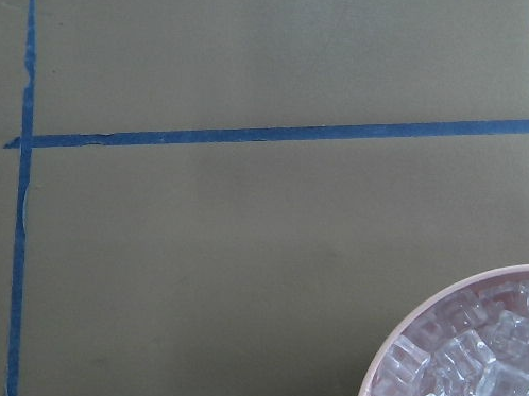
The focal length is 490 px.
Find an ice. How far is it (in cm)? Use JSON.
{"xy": [461, 359], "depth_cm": 29.1}
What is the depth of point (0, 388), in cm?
38.2
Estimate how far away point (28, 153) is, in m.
0.40
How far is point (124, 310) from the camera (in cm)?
37.8
